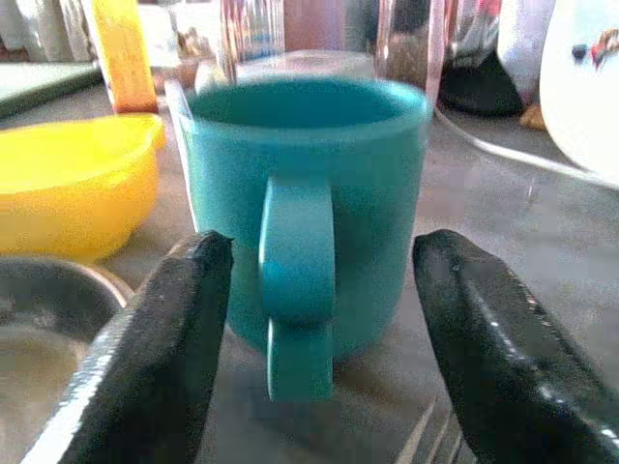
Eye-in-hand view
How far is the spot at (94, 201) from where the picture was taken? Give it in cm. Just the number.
17.5
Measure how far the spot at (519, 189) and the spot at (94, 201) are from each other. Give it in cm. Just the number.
25.1
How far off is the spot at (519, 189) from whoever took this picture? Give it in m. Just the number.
0.259
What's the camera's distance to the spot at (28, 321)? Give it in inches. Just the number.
5.7
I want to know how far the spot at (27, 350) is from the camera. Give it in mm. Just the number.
139
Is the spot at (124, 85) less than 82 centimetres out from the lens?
Yes
